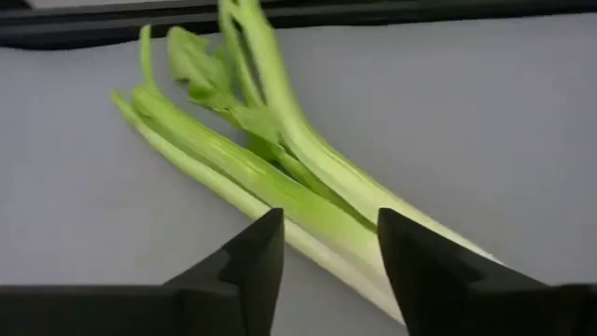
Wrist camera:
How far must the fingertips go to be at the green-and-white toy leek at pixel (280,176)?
2.5 inches
